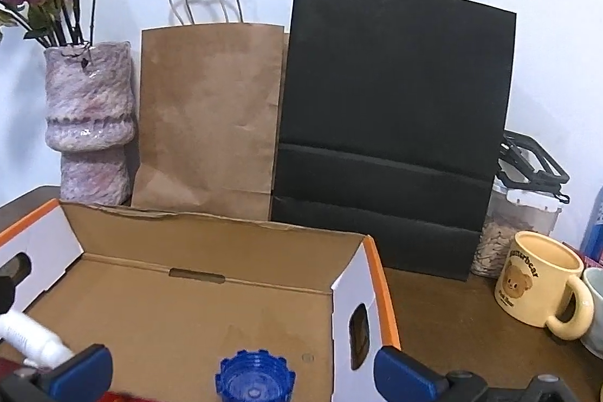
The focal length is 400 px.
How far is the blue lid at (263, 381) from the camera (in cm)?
27.3
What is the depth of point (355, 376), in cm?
25.8
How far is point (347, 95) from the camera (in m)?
0.41
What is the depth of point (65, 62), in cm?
44.5
